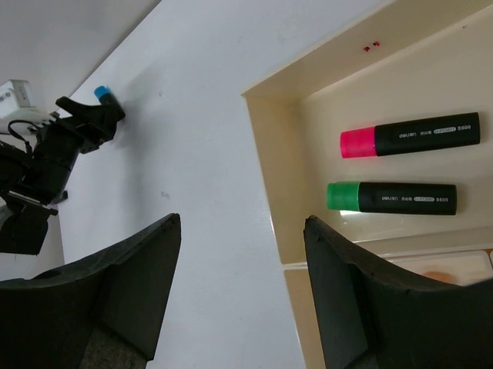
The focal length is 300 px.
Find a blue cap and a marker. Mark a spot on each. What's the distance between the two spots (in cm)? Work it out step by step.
Blue cap: pixel (102, 90), depth: about 61.5 cm
Marker: pixel (452, 131), depth: about 22.5 cm
Offset in the image plane: about 48.4 cm
Depth offset = 61.5 - 22.5 = 39.0 cm
Total distance = sqrt(offset in the image plane^2 + depth offset^2) = sqrt(48.4^2 + 39.0^2) = 62.2 cm
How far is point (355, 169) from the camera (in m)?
0.29
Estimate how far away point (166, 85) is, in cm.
48.6
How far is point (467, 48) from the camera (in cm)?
22.7
